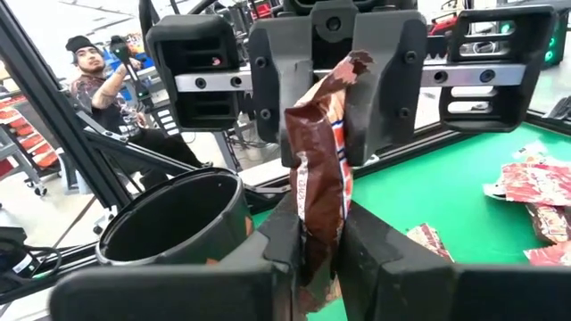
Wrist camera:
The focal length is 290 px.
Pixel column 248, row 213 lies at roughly 34.6 centimeters from the camera.
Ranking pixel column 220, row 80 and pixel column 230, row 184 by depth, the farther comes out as pixel column 230, row 184.
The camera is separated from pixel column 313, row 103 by 8.1 centimeters.
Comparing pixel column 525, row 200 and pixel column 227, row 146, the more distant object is pixel column 227, row 146.
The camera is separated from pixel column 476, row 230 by 35.0 centimeters.
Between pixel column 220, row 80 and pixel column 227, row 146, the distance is 168.5 centimeters.
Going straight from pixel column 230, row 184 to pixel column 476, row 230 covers 31.1 centimeters.
